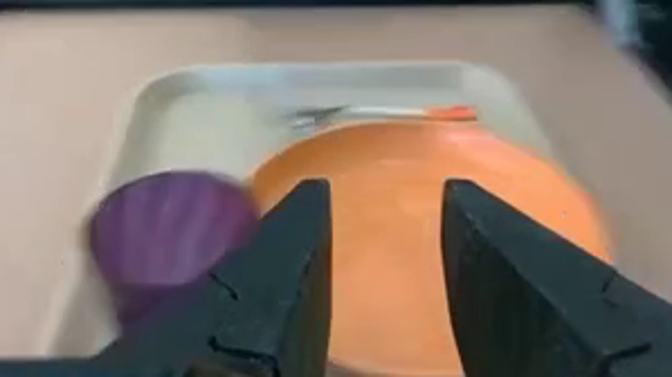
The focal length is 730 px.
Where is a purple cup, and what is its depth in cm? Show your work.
Position in the image: (176, 218)
Edge pixels: (101, 273), (234, 181)
Apparent size = sqrt((234 - 101)^2 + (273 - 181)^2) = 162 px
Actual size ≈ 8.3 cm
Depth = focal length * actual size / apparent size = 730 * 8.3 / 162 = 37.4 cm
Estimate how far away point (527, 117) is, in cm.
63.3
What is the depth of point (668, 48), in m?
0.911
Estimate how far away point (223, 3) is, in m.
0.863
